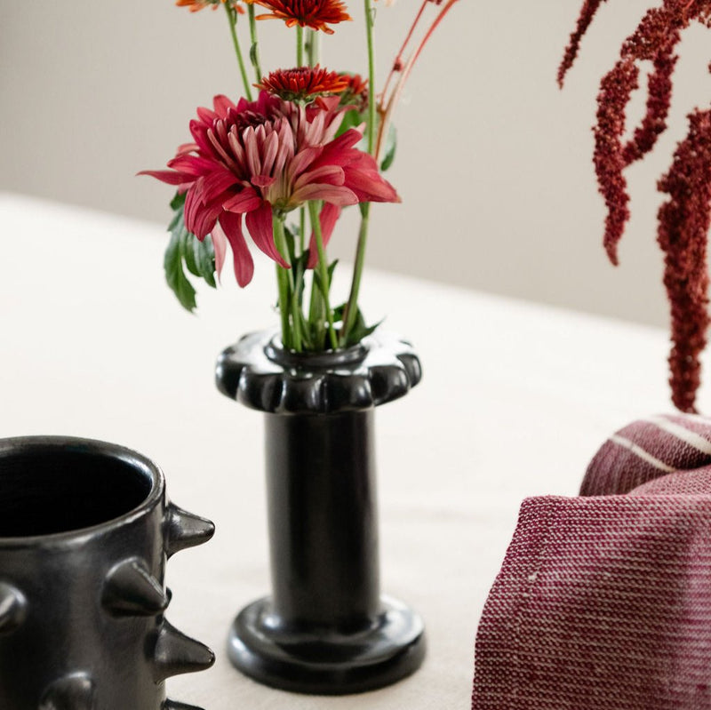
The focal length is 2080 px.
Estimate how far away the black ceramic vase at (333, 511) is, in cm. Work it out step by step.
Edges: (317, 353), (324, 694)
Real size: about 15.0 cm
Size in the image = sqrt((324 - 317)^2 + (694 - 353)^2) = 341 px
Depth = focal length * real size / size in the image = 2080 * 15.0 / 341 = 91.5 cm
